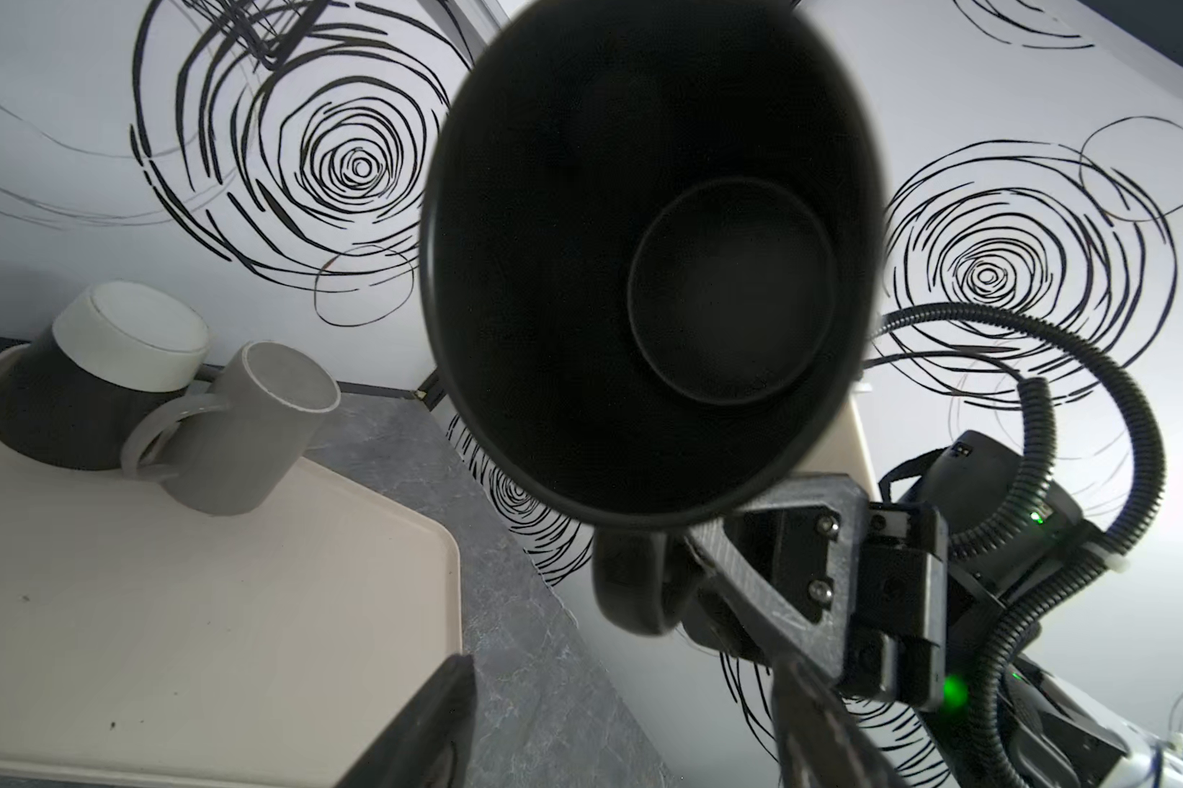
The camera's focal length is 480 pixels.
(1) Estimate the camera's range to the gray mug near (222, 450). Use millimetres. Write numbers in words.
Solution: Three hundred fifty-eight millimetres
